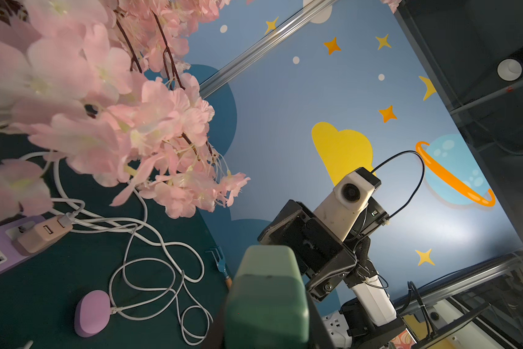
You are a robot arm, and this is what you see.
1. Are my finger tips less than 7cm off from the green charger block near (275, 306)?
Yep
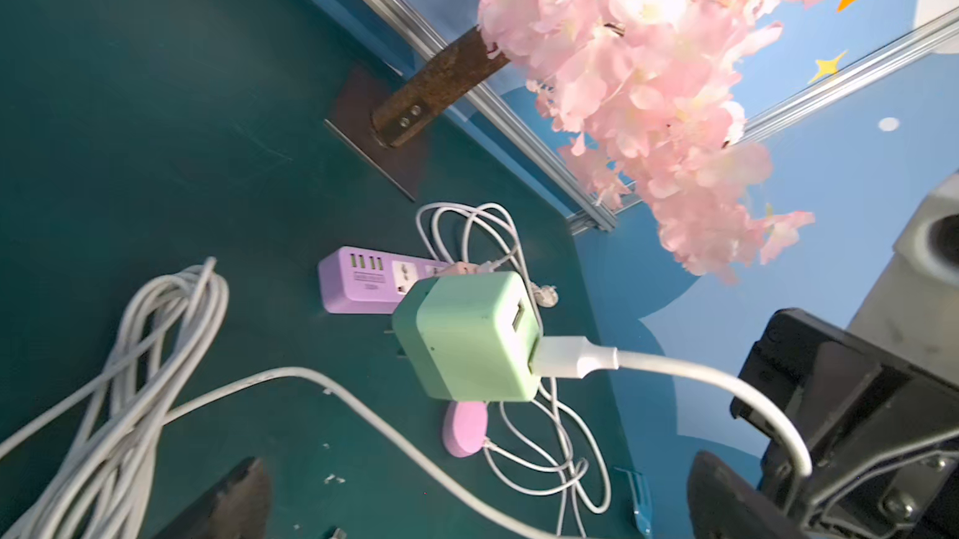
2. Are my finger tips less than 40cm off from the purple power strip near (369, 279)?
Yep
